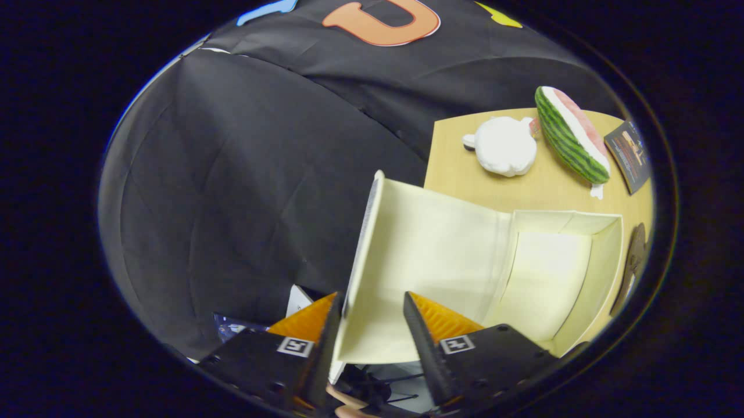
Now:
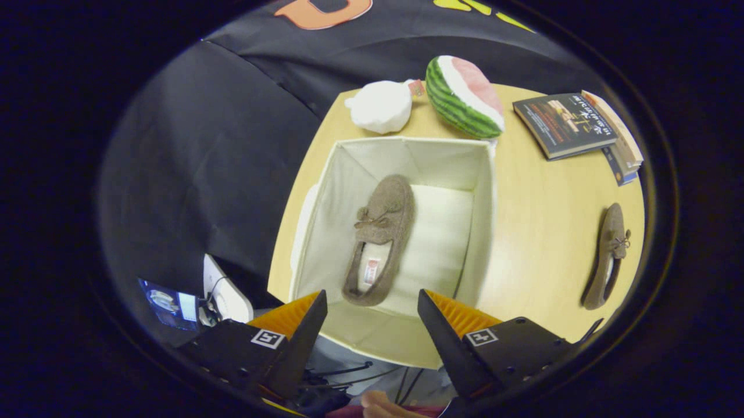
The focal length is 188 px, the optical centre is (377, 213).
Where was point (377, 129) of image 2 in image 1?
[508, 174]
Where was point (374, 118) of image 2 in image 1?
[509, 165]
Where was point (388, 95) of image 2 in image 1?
[519, 138]
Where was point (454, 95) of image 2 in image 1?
[579, 144]
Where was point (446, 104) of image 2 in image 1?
[573, 153]
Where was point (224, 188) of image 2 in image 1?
[316, 224]
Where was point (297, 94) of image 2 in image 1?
[382, 122]
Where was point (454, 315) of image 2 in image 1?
on the gripper
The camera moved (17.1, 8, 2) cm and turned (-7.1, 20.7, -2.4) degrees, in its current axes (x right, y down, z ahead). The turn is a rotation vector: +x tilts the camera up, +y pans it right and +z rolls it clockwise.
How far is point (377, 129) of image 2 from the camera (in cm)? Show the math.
Match in image 1: (508, 174)
Lens distortion: too large to triangulate
Depth by eye ≈ 38.2 cm
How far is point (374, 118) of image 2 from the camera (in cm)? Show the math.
Match in image 1: (509, 165)
Lens distortion: too large to triangulate
Depth by eye ≈ 34.6 cm
